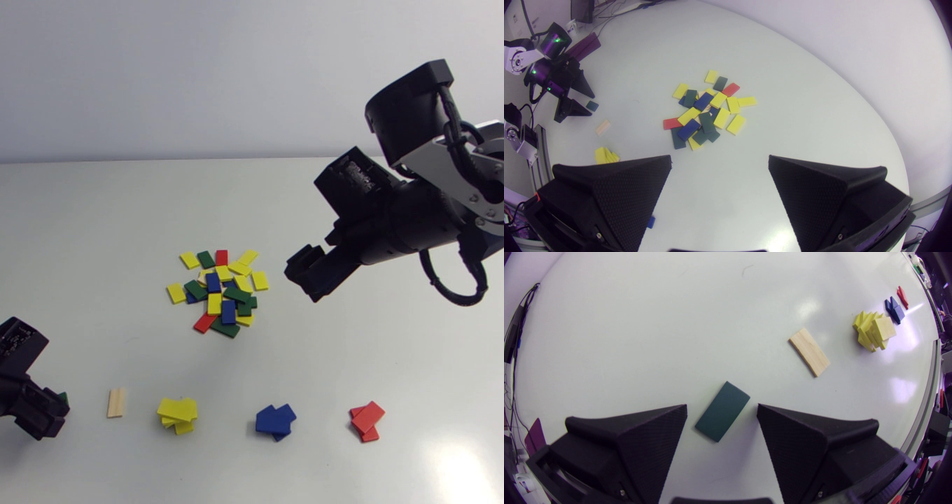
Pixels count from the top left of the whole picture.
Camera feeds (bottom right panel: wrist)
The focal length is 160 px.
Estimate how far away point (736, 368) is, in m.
0.121
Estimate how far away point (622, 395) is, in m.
0.122
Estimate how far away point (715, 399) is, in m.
0.114
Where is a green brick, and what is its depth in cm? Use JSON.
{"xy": [723, 418], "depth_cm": 11.2}
